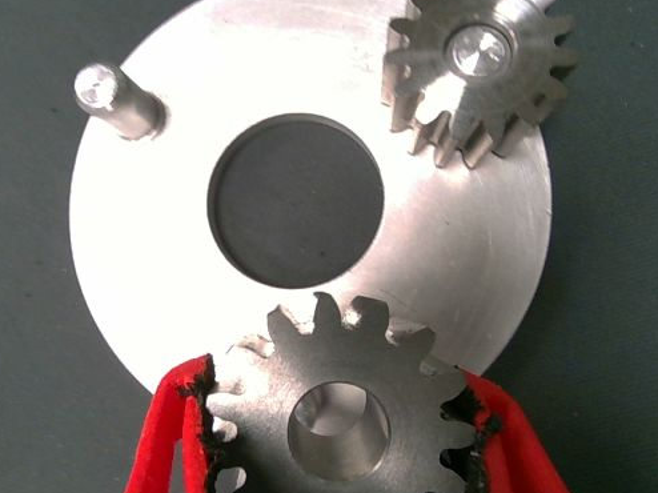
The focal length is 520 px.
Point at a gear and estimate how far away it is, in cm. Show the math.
Position in the image: (476, 65)
Opposite edges: (383, 75), (576, 60)
Size in the image = √((576 - 383)² + (75 - 60)²) = 194 px
Physical size ≈ 4.0 cm
Depth = focal length × physical size / size in the image = 520 × 4.0 / 194 = 10.7 cm
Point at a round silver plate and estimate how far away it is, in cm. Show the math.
Position in the image: (284, 43)
Opposite edges: (72, 188), (546, 163)
Size in the image = √((546 - 72)² + (188 - 163)²) = 475 px
Physical size ≈ 12.9 cm
Depth = focal length × physical size / size in the image = 520 × 12.9 / 475 = 14.1 cm
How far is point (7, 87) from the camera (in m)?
0.166
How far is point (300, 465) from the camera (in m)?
0.076
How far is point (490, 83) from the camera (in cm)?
10.9
